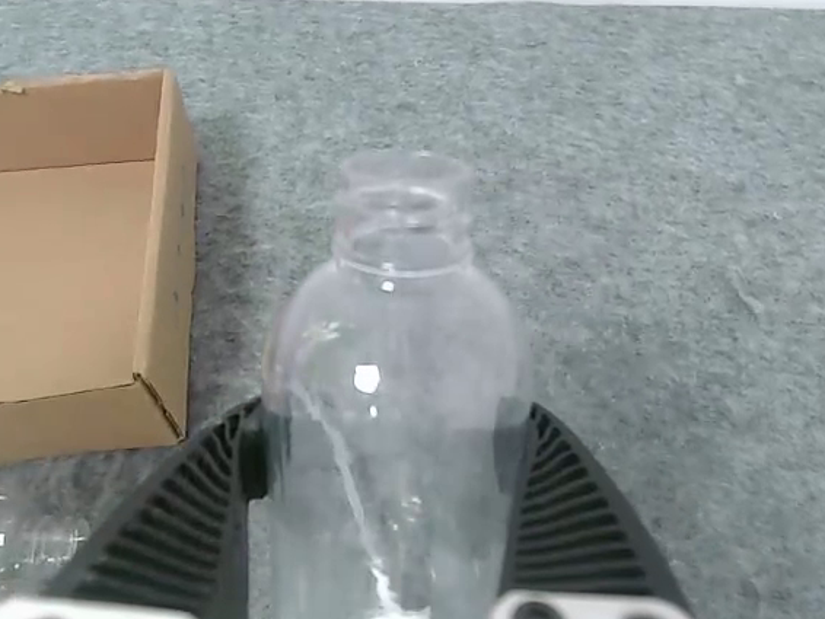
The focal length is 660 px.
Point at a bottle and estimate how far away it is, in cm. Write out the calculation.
Pixel: (397, 412)
Edges: (264, 393), (518, 393)
Size in the image = 518 − 264 = 254 px
Real size ≈ 4.6 cm
Distance = focal length × real size / size in the image = 660 × 4.6 / 254 = 12.0 cm
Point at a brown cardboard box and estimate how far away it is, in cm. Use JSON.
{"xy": [47, 191], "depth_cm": 30.4}
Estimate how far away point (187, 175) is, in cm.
27.7
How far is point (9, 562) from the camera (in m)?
0.23
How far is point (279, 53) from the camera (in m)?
0.35
